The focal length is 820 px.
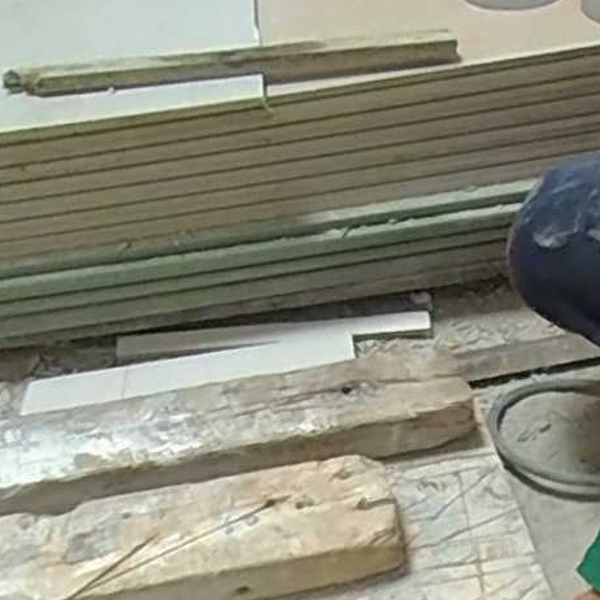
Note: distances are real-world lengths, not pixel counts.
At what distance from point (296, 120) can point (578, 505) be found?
0.378 meters

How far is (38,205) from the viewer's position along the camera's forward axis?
70.2 centimetres

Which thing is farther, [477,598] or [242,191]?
[242,191]

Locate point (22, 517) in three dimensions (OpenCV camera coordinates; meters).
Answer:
(-0.192, 0.151, 0.585)

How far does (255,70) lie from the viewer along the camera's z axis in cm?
65.1

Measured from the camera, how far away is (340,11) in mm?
758

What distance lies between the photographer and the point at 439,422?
2.077 ft

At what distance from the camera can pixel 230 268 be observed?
748 millimetres

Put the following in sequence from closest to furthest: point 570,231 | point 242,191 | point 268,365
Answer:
point 570,231
point 242,191
point 268,365

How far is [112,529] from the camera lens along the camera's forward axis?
0.568 metres

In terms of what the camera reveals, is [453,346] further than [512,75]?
Yes

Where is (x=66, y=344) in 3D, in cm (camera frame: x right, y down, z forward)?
(-22.3, 4.3, 80.1)

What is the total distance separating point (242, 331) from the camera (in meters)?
0.803

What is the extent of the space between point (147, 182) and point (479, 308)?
1.094 feet

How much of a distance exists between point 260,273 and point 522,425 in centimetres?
26.9

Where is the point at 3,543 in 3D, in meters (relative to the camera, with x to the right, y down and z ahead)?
(-0.200, 0.164, 0.570)

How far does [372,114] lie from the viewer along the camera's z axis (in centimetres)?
67.6

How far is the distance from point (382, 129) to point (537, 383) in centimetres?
26.2

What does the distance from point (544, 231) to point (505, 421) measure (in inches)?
9.27

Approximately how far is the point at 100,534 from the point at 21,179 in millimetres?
296

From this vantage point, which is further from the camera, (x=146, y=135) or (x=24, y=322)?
(x=24, y=322)

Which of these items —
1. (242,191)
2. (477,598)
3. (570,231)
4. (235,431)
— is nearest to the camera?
(570,231)

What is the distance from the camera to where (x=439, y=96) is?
2.222ft
